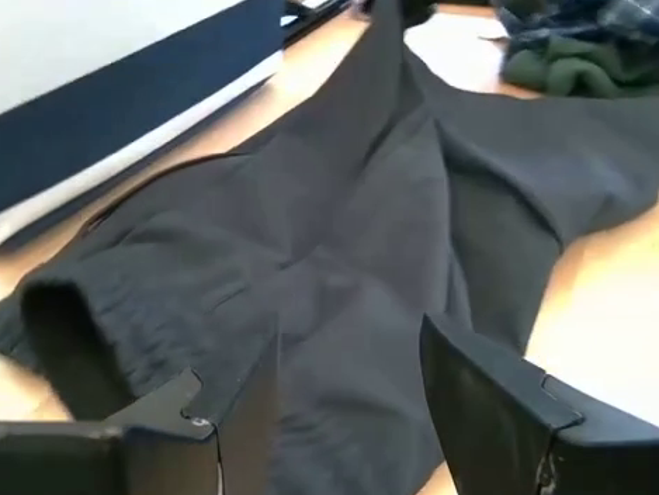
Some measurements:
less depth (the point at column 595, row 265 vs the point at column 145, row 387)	The point at column 145, row 387
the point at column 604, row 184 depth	29 cm
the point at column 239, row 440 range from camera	7 cm
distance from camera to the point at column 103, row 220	28 cm
